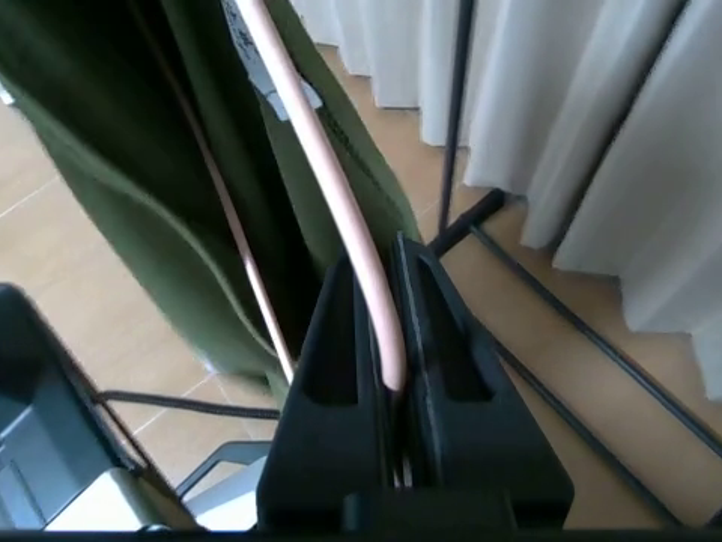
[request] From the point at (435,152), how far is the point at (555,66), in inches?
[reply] I get 20 inches.
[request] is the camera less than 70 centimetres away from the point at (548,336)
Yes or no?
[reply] no
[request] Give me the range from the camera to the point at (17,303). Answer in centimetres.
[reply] Roughly 41 centimetres.
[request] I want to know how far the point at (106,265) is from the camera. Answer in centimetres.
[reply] The point at (106,265) sits about 128 centimetres away.
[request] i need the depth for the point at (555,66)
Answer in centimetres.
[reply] Estimated at 71 centimetres.
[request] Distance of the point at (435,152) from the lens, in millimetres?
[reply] Its depth is about 1224 millimetres.
